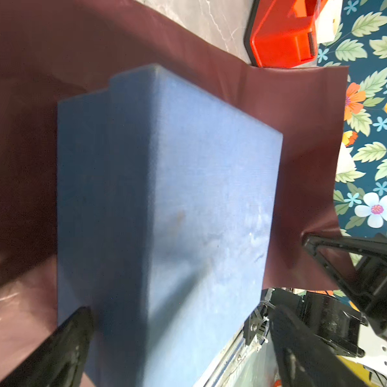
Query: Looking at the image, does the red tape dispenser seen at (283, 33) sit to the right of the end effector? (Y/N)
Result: Y
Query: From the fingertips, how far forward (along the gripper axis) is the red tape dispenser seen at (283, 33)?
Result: ~0.212 m
